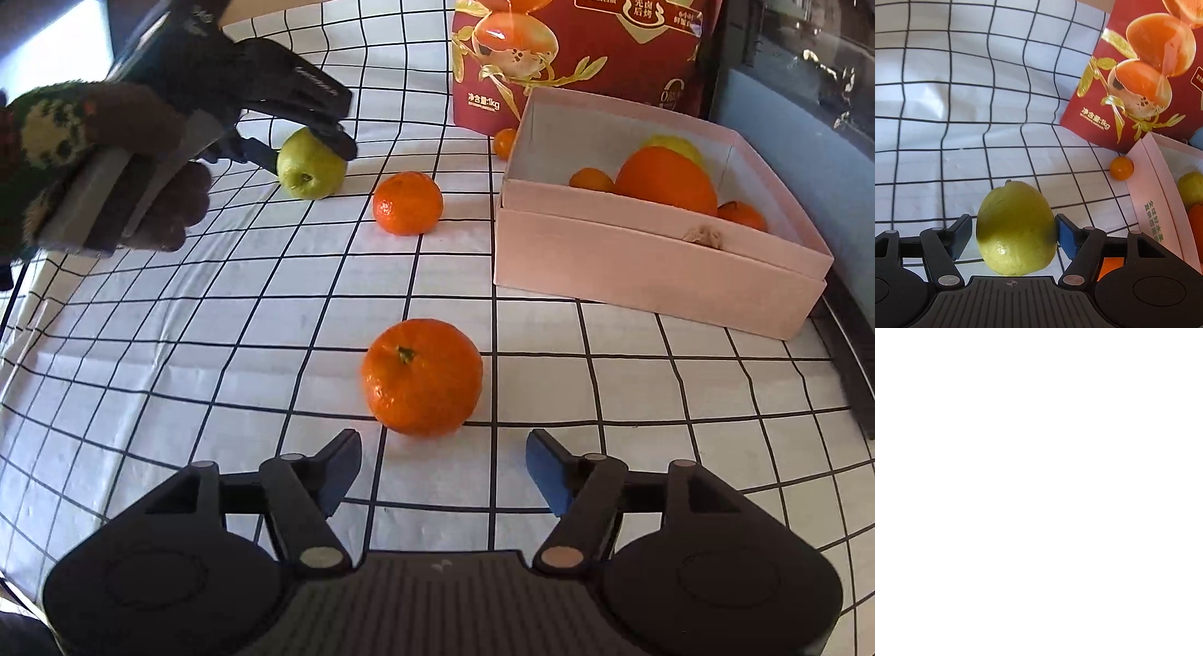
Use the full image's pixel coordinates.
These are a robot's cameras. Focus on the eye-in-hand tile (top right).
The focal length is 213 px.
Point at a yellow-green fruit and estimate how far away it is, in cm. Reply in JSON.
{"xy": [1015, 228], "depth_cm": 11.6}
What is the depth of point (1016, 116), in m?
0.24
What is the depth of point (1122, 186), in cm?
24.0
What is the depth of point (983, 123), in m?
0.22
